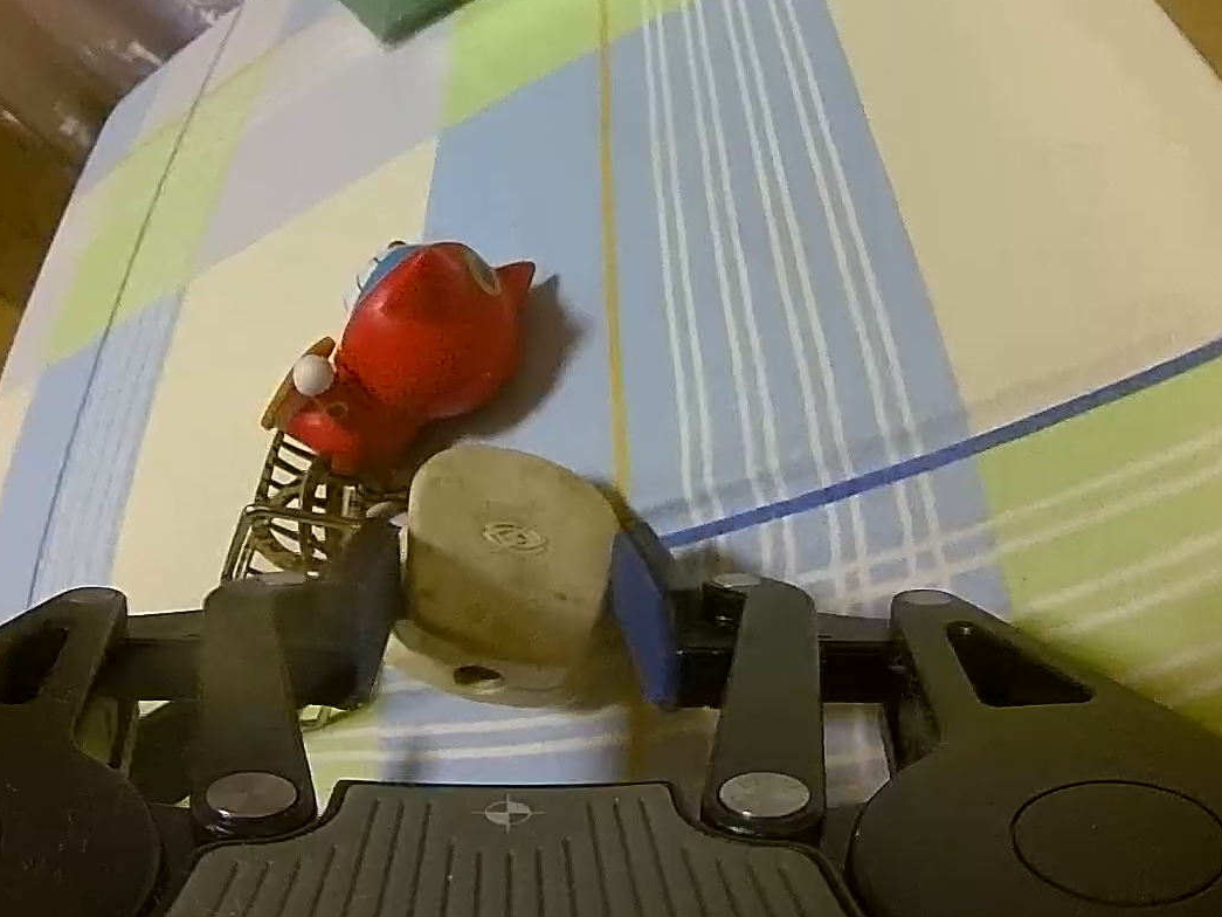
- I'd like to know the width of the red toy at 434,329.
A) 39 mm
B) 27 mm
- A
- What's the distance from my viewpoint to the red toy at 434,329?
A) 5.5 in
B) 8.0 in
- B
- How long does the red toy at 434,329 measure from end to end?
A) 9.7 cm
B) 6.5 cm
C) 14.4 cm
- B
